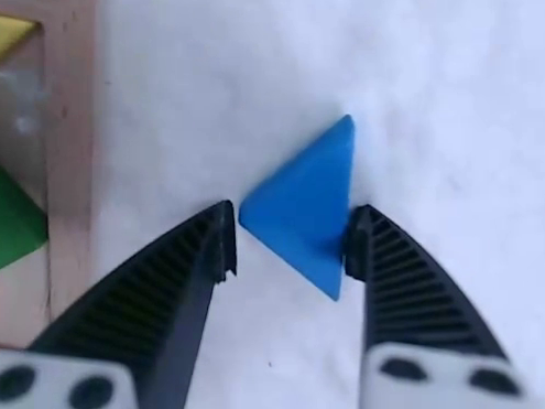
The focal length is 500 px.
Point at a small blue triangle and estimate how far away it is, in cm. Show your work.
Position in the image: (303, 206)
Opposite edges: (246, 196), (349, 208)
Size in pixels = sqrt((349 - 246)**2 + (208 - 196)**2) = 104 px
Actual size ~ 2.4 cm
Distance = focal length * actual size / size in pixels = 500 * 2.4 / 104 = 11.5 cm
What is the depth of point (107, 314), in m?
0.090
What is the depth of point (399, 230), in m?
0.109
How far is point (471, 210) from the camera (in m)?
0.119
